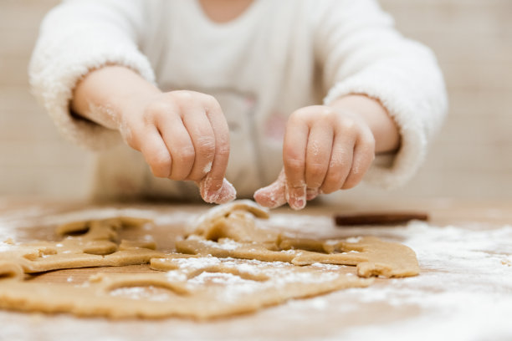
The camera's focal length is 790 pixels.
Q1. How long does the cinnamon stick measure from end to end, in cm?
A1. 6.8 cm

